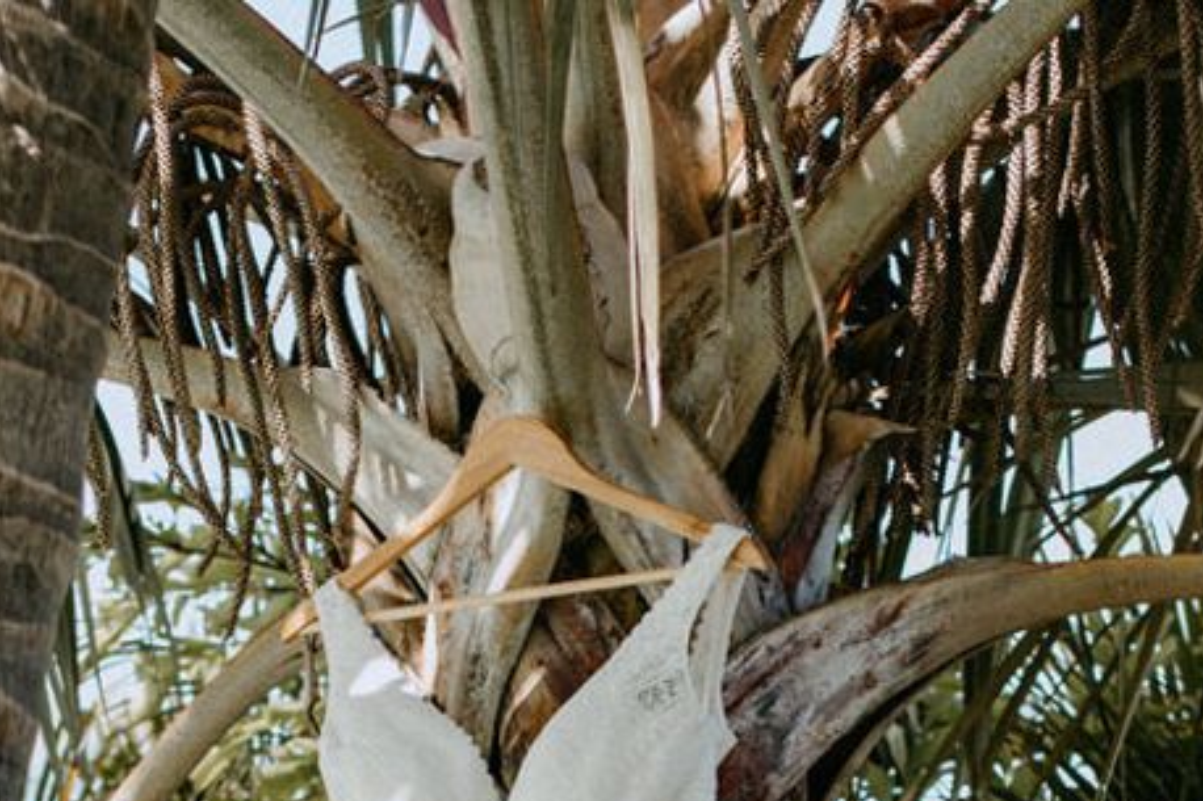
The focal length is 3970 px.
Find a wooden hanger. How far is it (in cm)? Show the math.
Position in the image: (479, 479)
Opposite edges: (279, 626), (757, 542)
Size in pixels = sqrt((757 - 279)^2 + (626 - 542)^2) = 485 px
Actual size: about 43.0 cm
Depth = focal length * actual size / size in pixels = 3970 * 43.0 / 485 = 352.0 cm
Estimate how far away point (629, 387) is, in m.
3.681
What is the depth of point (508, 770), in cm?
369.5
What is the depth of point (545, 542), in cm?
362.5
